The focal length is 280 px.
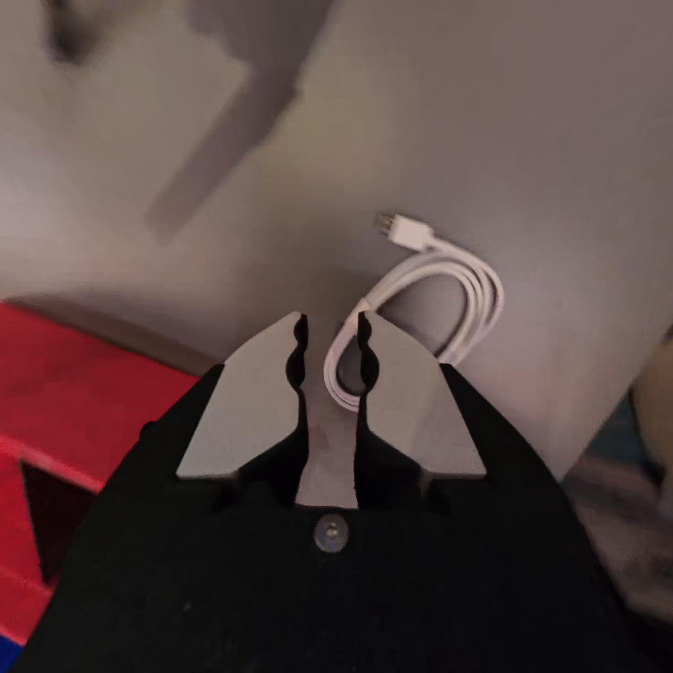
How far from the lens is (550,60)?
0.118m

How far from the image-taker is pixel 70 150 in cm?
18.1

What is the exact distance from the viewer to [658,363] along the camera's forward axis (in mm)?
184

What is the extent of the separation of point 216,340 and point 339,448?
0.393 feet

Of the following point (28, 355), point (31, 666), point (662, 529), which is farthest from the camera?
point (662, 529)

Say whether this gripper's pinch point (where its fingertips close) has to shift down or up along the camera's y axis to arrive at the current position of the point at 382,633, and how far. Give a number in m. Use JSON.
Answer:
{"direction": "down", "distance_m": 0.051}

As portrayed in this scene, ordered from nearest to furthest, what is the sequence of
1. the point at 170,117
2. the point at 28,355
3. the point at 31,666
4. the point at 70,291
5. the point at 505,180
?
1. the point at 31,666
2. the point at 505,180
3. the point at 170,117
4. the point at 28,355
5. the point at 70,291

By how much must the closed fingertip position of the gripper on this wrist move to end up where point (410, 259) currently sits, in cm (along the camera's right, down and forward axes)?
(4.3, -3.3, 1.3)

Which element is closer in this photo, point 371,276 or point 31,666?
point 31,666

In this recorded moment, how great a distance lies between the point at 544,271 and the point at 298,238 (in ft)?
0.437

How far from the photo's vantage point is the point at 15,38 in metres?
0.164

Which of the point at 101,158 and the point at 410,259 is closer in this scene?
the point at 410,259

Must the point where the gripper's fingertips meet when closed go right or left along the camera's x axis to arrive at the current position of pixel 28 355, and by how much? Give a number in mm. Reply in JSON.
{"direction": "left", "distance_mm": 198}

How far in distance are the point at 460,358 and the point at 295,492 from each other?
0.170m

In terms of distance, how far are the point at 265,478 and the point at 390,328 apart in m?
0.070

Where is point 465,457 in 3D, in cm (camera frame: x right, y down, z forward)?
(3.0, 2.8, 6.5)

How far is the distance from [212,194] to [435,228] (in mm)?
132

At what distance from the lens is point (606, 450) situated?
24.4 cm

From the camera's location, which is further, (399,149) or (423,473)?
(399,149)

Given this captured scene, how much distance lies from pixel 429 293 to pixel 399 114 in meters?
0.089

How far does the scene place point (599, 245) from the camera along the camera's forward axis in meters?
0.135

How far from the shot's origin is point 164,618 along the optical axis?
40 mm

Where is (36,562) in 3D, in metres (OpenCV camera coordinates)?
(-0.255, 0.191, 0.239)

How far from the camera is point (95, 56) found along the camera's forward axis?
0.158 meters

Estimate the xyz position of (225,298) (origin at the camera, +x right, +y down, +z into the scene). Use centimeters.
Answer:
(-7.5, -2.6, 19.2)

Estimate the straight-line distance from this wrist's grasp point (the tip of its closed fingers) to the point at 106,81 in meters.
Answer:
0.189

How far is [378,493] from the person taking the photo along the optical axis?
19.7 cm
